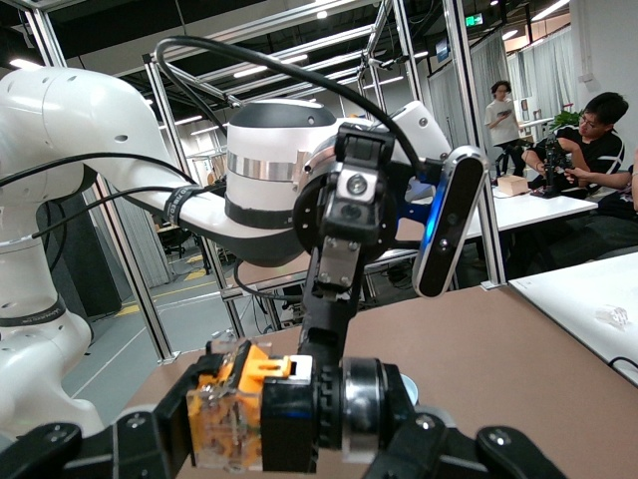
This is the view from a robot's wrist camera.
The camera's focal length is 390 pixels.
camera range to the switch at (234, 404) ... 12.5 cm
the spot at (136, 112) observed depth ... 43.3 cm
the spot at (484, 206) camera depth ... 120.2 cm
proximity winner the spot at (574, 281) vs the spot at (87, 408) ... the spot at (87, 408)
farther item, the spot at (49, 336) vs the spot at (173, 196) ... the spot at (49, 336)
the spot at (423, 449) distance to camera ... 9.9 cm
